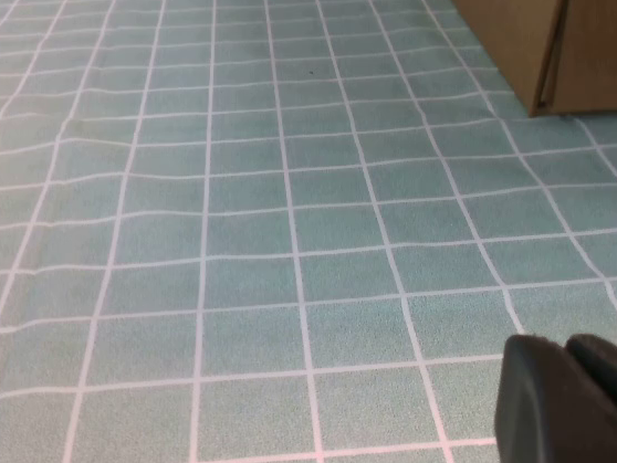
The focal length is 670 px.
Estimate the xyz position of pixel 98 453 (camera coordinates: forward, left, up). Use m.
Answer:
(0.234, 0.074, -0.078)

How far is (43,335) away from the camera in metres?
0.277

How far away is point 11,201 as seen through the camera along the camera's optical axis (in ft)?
1.143

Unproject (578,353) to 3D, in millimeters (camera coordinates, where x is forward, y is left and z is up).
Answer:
(108, -43, -19)

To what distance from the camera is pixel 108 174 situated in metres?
0.366

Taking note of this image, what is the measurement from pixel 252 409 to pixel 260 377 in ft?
0.049

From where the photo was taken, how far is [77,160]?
0.377 m

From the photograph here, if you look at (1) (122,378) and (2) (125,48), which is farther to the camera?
(2) (125,48)

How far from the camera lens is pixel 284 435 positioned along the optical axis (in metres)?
0.239

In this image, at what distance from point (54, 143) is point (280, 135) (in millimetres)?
131

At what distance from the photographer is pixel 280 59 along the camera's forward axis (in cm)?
47.2

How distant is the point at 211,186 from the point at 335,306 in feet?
0.359

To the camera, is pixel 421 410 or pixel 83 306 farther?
pixel 83 306

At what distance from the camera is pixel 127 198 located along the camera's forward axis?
1.145ft

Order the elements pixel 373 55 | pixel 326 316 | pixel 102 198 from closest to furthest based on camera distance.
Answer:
pixel 326 316
pixel 102 198
pixel 373 55

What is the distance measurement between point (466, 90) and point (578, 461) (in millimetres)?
381

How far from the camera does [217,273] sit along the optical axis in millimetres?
305

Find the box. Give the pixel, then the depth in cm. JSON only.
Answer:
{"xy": [551, 38], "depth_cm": 37.9}
